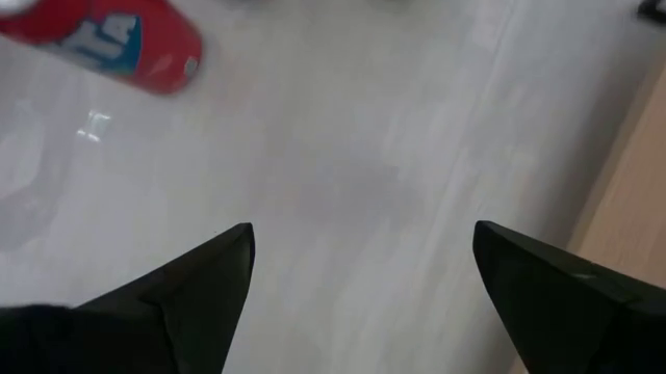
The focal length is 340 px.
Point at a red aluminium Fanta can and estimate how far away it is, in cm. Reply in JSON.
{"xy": [130, 39], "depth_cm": 17.8}
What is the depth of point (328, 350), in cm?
26.3
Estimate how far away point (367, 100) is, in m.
0.252
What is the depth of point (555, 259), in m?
0.081
